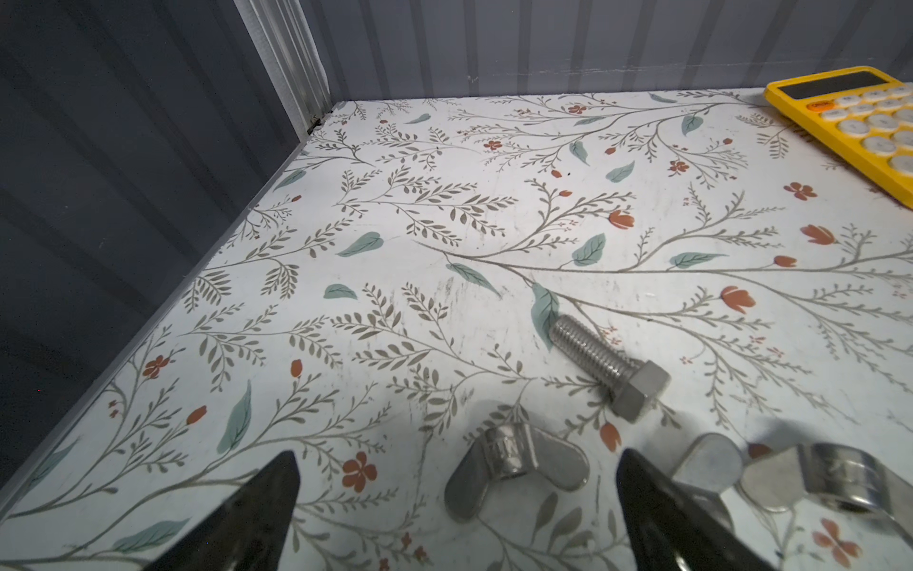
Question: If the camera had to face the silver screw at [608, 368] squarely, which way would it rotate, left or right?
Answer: Right

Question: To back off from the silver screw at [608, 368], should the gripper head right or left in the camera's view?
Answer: Left

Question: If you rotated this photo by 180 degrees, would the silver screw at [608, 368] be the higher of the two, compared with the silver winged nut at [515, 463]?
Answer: No

